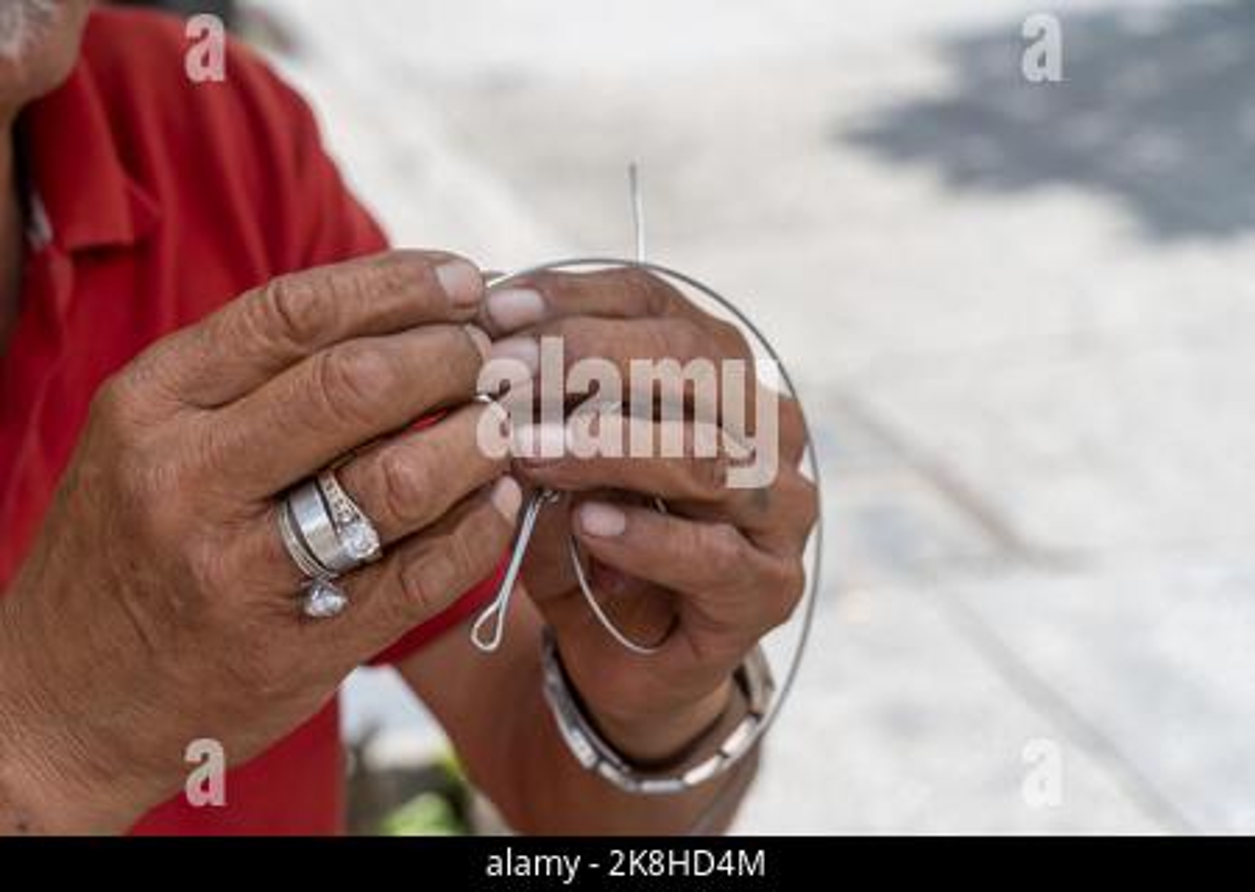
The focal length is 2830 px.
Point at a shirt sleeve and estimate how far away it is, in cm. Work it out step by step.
Pixel: (338, 243)
Edges: (277, 82), (439, 634)
Size in the image = sqrt((439 - 277)^2 + (634 - 82)^2) = 575 px
True size ≈ 17.0 cm
Depth = focal length * true size / size in the image = 2830 * 17.0 / 575 = 83.7 cm
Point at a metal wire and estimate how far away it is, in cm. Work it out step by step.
Pixel: (573, 544)
Edges: (628, 171), (701, 829)
Size in the image = sqrt((701 - 628)^2 + (829 - 171)^2) = 662 px
True size ≈ 17.3 cm
Depth = focal length * true size / size in the image = 2830 * 17.3 / 662 = 74.0 cm
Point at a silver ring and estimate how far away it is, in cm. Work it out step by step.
Pixel: (319, 528)
Edges: (299, 483), (338, 572)
Size in the image = sqrt((338 - 299)^2 + (572 - 483)^2) = 97 px
True size ≈ 2.2 cm
Depth = focal length * true size / size in the image = 2830 * 2.2 / 97 = 64.2 cm
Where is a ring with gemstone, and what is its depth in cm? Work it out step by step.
Pixel: (350, 522)
Edges: (324, 472), (369, 561)
Size in the image = sqrt((369 - 324)^2 + (561 - 472)^2) = 100 px
True size ≈ 2.2 cm
Depth = focal length * true size / size in the image = 2830 * 2.2 / 100 = 62.3 cm
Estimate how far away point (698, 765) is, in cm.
77.0
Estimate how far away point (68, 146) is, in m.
0.809
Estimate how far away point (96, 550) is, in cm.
65.2
